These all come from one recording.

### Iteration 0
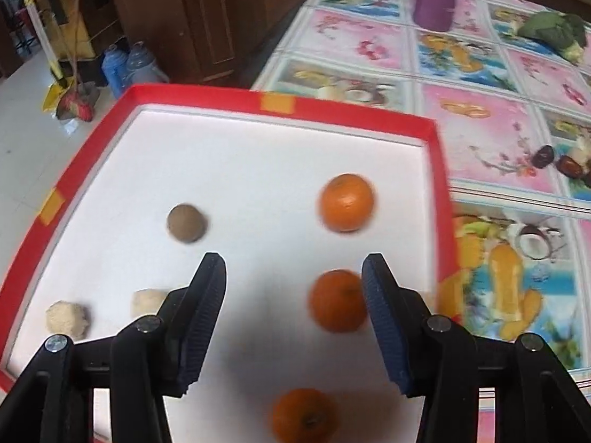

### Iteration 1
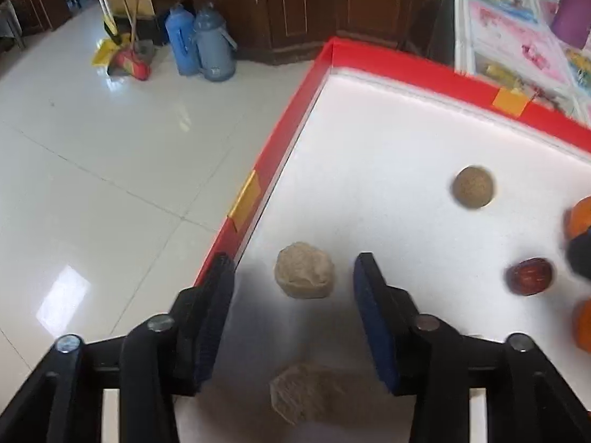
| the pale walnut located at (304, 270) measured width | 1 inch |
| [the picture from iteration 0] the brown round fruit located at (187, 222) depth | 7 inches |
